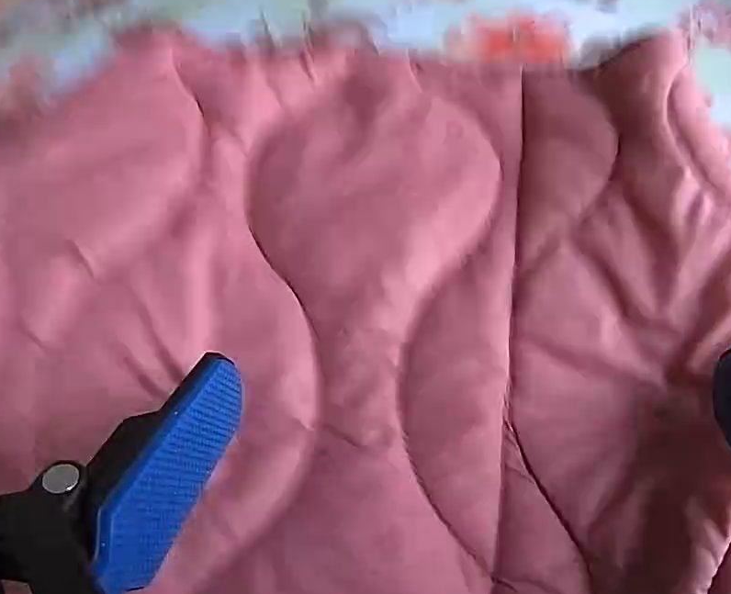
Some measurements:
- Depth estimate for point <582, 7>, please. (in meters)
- 0.302 metres
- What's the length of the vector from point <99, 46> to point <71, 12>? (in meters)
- 0.111 metres
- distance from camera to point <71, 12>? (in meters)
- 0.427 metres
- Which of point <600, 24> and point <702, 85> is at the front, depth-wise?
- point <702, 85>
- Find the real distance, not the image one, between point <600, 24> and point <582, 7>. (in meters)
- 0.022 metres
